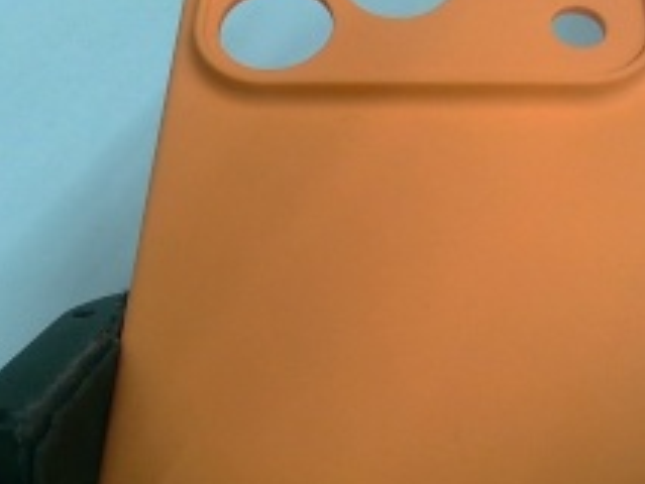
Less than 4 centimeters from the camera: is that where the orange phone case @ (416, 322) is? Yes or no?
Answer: no
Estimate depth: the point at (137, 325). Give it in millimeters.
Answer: 75
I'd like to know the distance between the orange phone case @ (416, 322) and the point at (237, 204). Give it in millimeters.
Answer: 25
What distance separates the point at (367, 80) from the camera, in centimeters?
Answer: 8.3
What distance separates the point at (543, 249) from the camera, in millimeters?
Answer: 75
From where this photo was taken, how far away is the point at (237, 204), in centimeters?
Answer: 8.0
